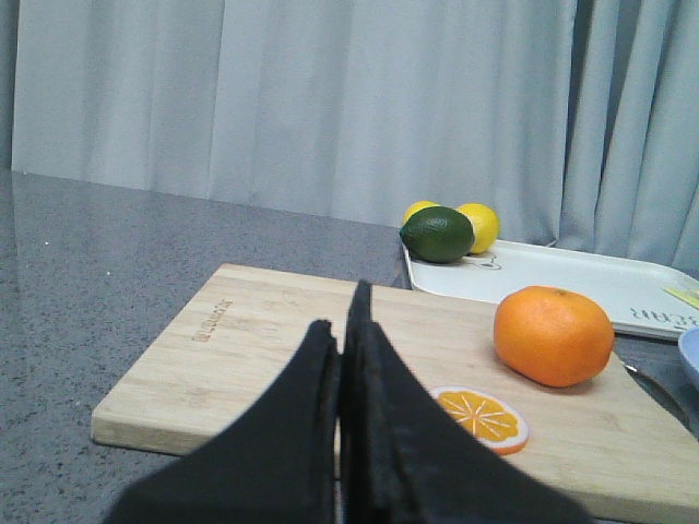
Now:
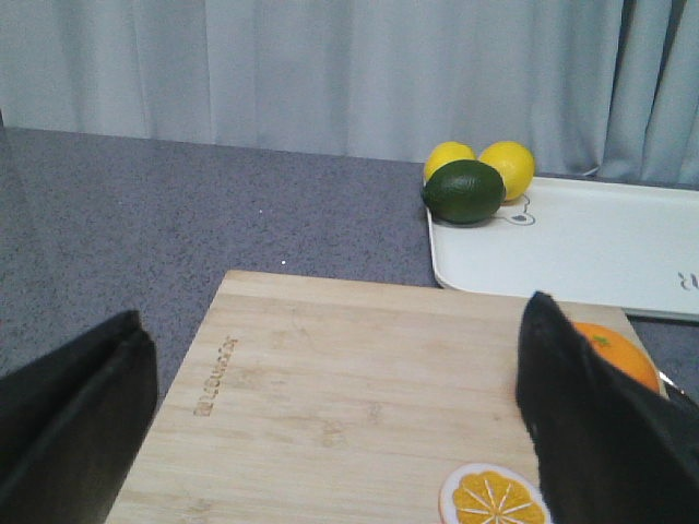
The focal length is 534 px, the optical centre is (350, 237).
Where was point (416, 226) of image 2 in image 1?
[395, 262]
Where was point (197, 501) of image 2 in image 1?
[195, 388]
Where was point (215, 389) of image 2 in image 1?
[212, 327]
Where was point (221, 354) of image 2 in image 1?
[217, 308]
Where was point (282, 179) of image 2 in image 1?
[271, 225]
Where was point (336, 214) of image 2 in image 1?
[321, 249]
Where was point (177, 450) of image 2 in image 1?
[176, 358]
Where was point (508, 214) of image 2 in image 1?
[477, 262]
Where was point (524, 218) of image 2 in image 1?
[492, 266]
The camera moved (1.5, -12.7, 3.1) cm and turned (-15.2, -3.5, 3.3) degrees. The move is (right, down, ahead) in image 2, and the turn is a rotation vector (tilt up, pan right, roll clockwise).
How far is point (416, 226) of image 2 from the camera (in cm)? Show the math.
Same point in image 1: (395, 262)
Lens distortion: small
Corrected for the turn = (395, 262) rotated by (15.2, 3.5, -3.3) degrees = (427, 114)
Shift in y = 114 − 226 = -112 px
Pixels from centre = 114 − 237 = -123 px
Depth = (focal length × move down − pixels from centre × move ahead) / shift = (534 × (-12.7) − (-123) × 3.1) / (-112) = (-6781.8 − (-381.3)) / (-112) = -6400.5 / (-112) = 57.1 cm
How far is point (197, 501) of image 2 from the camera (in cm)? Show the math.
Same point in image 1: (195, 388)
Lens distortion: small
Corrected for the turn = (195, 388) rotated by (15.2, 3.5, -3.3) degrees = (240, 249)
Shift in y = 249 − 501 = -252 px
Pixels from centre = 249 − 237 = 12 px
Depth = (focal length × move down − pixels from centre × move ahead) / shift = (534 × (-12.7) − 12 × 3.1) / (-252) = (-6781.8 − 37.2) / (-252) = -6819 / (-252) = 27.1 cm
